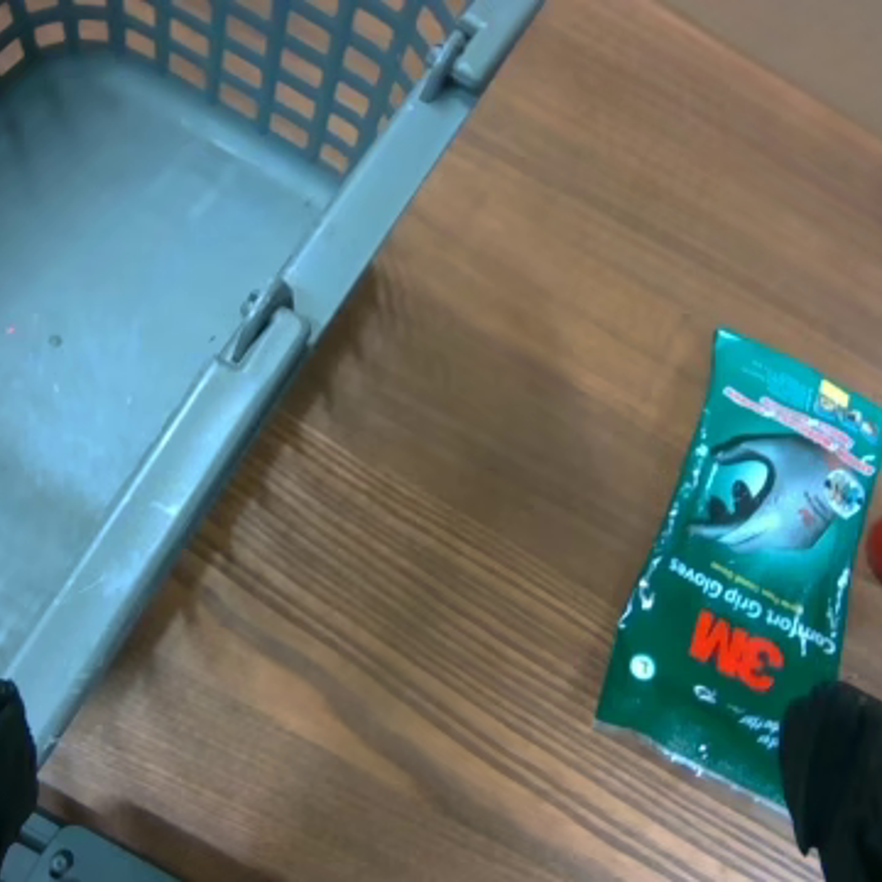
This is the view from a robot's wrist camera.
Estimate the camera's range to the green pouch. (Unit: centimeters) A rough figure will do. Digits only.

47

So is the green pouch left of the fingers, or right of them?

right

